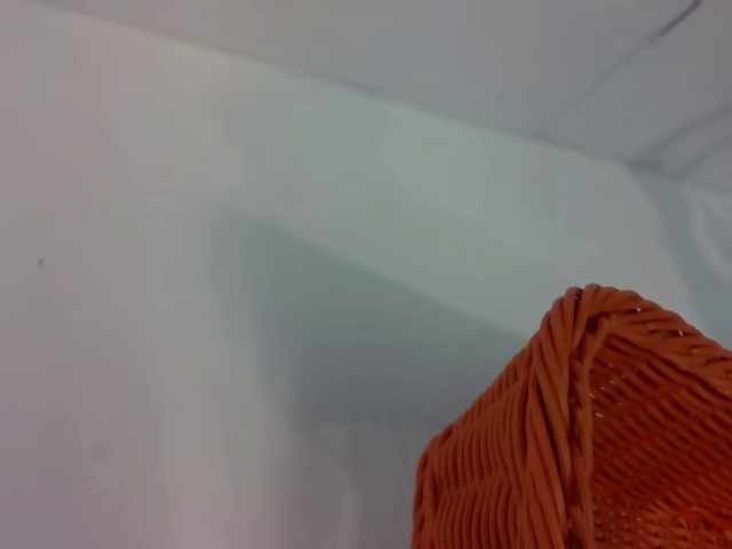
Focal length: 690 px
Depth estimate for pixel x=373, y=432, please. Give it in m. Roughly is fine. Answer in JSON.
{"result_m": 0.32}
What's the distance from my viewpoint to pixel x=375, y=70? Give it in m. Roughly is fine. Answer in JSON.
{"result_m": 0.42}
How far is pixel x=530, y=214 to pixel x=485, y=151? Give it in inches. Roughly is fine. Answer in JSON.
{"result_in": 2}
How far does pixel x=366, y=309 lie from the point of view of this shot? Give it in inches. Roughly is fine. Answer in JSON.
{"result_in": 14}
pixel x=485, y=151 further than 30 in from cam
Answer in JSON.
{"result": false}
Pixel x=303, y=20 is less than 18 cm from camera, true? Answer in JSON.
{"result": false}
